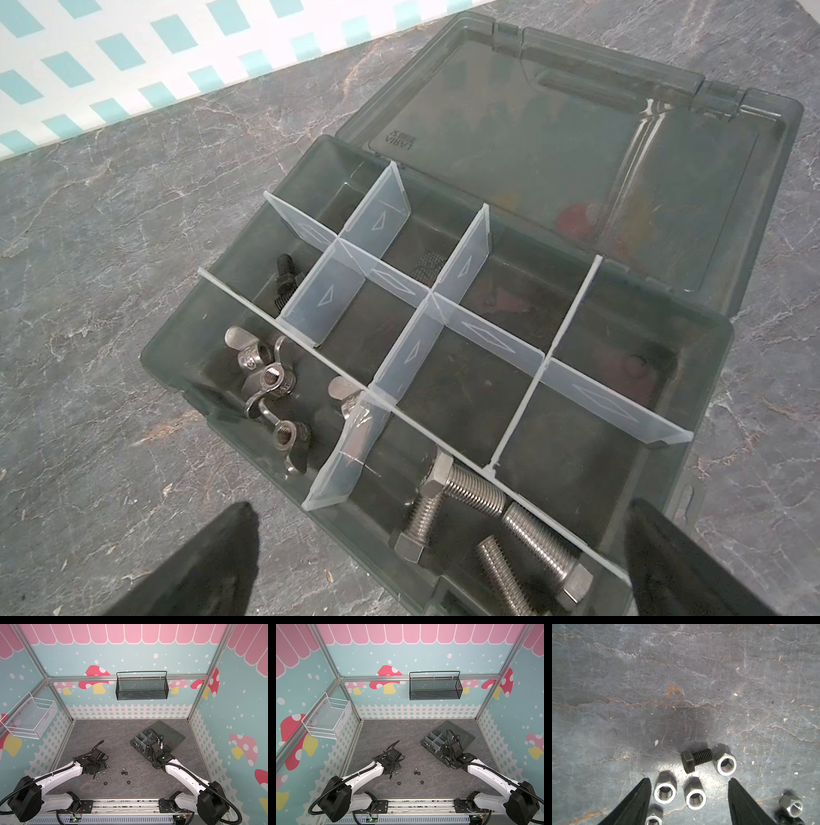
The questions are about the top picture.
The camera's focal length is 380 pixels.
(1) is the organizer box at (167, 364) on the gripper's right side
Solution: no
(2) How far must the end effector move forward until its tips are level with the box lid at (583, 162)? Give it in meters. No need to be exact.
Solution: 0.26 m
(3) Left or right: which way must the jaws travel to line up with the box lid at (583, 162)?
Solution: right
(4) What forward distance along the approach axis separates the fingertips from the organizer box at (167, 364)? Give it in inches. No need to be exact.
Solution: 6 in
